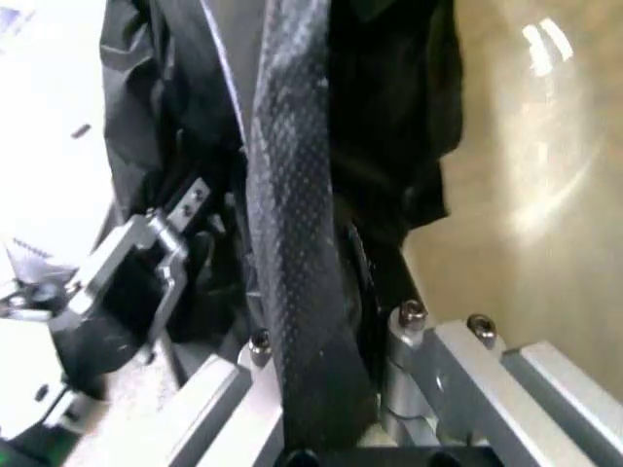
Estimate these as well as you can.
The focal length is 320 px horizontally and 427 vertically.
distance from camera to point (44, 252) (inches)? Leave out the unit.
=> 38.3
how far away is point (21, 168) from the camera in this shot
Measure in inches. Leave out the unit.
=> 37.0
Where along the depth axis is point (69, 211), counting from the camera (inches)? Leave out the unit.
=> 41.1
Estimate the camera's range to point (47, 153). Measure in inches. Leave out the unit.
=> 39.5
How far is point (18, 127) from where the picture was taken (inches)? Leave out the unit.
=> 37.1
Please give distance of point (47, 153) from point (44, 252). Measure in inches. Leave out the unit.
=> 9.5
